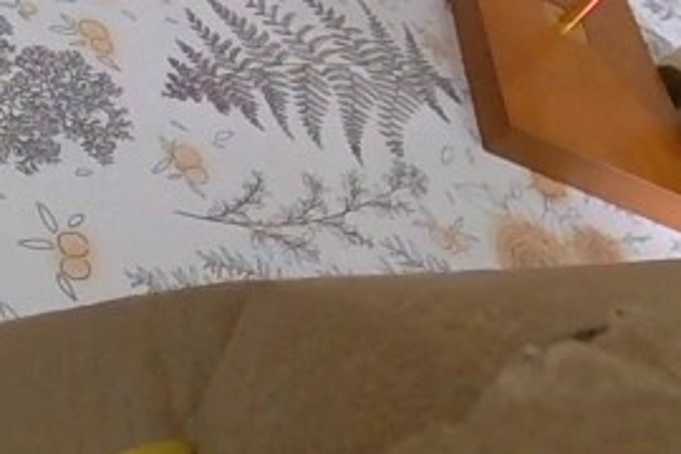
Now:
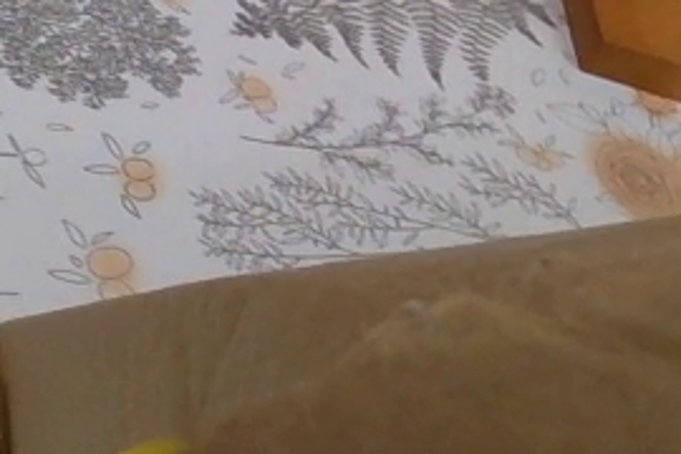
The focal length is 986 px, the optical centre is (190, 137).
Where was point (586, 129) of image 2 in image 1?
[490, 212]
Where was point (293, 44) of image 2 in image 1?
[223, 109]
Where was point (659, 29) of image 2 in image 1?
[555, 114]
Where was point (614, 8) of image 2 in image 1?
[517, 91]
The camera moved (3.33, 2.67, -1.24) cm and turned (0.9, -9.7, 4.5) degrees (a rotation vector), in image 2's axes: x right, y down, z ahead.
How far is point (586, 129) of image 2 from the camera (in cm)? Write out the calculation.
Same point in image 1: (490, 212)
Lens distortion: small
With the camera's turn undone = (490, 212) rotated by (-0.9, 9.7, -4.5) degrees = (691, 201)
Parallax in x = 691 - 586 = 105 px
Pixels from centre = 691 - 190 = 501 px
Depth = (focal length · move right - pixels from centre · move ahead) / parallax = (986 · 3.33 - 501 · (-1.24)) / 105 = (3283.38 - (-621.24)) / 105 = 3904.62 / 105 = 37.2 cm
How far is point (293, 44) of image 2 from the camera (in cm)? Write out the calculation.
Same point in image 1: (223, 109)
Lens distortion: small
With the camera's turn undone = (223, 109) rotated by (-0.9, 9.7, -4.5) degrees = (391, 115)
Parallax in x = 391 - 293 = 98 px
Pixels from centre = 391 - 190 = 201 px
Depth = (focal length · move right - pixels from centre · move ahead) / parallax = (986 · 3.33 - 201 · (-1.24)) / 98 = (3283.38 - (-249.24)) / 98 = 3532.62 / 98 = 36.0 cm
